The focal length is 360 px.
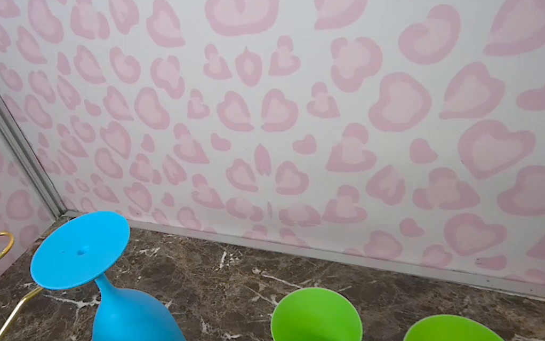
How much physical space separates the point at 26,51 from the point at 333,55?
553 millimetres

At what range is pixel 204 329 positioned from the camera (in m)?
0.525

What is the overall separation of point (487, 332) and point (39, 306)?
0.695 metres

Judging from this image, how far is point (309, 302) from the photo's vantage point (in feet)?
1.201

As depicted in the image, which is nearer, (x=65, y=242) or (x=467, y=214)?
(x=65, y=242)

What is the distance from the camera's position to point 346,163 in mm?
554

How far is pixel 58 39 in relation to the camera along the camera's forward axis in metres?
0.602

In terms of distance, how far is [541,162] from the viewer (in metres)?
0.473

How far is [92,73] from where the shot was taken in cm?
61.6

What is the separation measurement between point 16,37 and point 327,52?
557 millimetres

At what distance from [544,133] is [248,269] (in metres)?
0.426

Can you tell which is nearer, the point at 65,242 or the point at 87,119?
the point at 65,242

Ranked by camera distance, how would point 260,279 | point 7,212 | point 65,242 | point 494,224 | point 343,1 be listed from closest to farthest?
1. point 65,242
2. point 343,1
3. point 494,224
4. point 260,279
5. point 7,212

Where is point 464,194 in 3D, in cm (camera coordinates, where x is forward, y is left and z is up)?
(52.2, -25.2, -3.5)

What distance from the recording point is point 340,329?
36.3 cm

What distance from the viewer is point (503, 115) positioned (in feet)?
1.509

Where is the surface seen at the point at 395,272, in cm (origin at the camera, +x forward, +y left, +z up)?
(57.4, -18.7, -15.2)

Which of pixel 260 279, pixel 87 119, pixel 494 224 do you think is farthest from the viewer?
pixel 87 119

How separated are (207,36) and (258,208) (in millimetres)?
282

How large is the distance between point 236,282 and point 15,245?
1.936 ft

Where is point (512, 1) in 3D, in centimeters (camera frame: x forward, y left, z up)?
(40.8, -22.7, 14.8)

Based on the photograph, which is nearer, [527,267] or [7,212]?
[527,267]

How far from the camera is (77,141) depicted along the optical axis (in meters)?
0.723
